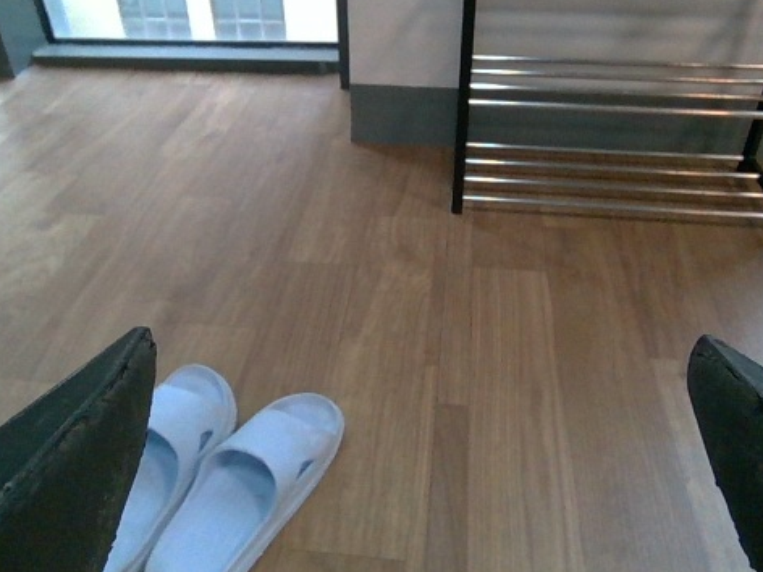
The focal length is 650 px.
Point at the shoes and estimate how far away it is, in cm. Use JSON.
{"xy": [241, 492], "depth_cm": 62.5}
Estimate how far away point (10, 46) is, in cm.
165.8
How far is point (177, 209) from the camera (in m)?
1.079
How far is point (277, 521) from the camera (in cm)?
60.6
